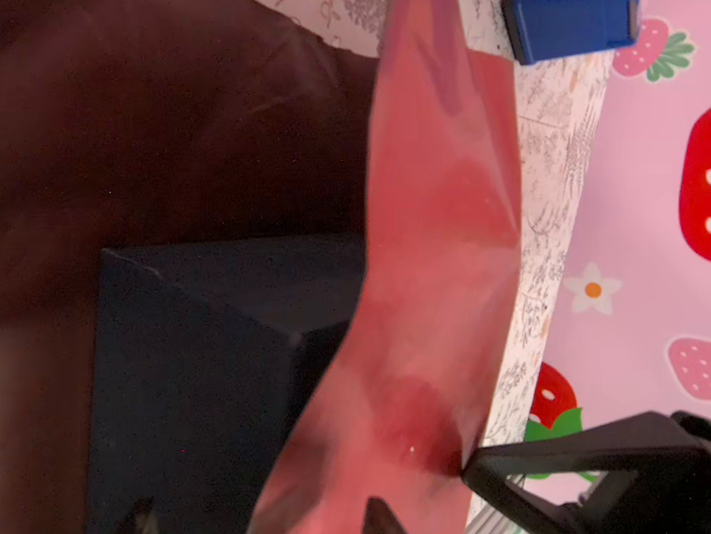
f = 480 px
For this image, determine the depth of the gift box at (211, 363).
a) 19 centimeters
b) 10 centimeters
b)

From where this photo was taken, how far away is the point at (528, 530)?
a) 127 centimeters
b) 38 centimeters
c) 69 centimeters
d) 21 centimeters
d)

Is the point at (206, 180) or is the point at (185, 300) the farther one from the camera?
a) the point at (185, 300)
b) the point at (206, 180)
b)

